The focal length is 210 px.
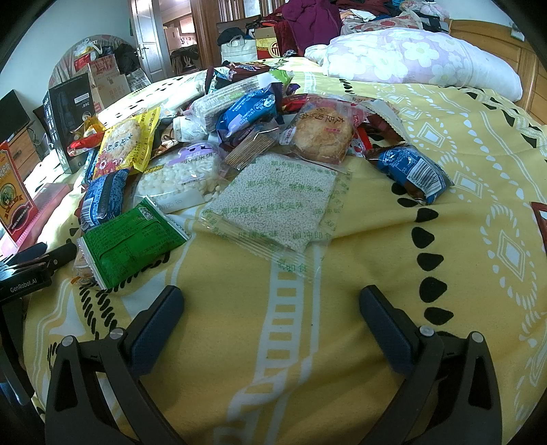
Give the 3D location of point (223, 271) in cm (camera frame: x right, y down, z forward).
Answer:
(-2.5, 2.3, 10.6)

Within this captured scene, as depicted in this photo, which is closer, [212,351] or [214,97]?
[212,351]

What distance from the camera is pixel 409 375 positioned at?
4.4cm

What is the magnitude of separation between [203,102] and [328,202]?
13.1cm

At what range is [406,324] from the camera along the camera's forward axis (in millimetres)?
64

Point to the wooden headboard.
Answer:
(496, 38)

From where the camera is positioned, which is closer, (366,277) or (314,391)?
(314,391)

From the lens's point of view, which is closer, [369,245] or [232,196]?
[369,245]

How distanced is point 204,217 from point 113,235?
0.206 ft

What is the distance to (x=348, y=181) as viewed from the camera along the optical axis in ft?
0.490

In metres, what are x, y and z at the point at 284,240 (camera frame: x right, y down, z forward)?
(0.006, 0.006, 0.112)

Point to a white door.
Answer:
(147, 38)

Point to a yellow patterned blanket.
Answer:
(462, 144)

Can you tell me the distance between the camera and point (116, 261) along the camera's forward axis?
99mm

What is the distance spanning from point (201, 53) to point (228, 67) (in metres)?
2.012

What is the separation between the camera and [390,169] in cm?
14.1

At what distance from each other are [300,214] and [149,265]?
0.100 metres

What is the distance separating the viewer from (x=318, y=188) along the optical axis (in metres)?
0.139

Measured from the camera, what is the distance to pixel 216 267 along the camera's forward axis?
10.8 centimetres

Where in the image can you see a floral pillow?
(410,58)

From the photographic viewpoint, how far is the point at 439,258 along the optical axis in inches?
3.70
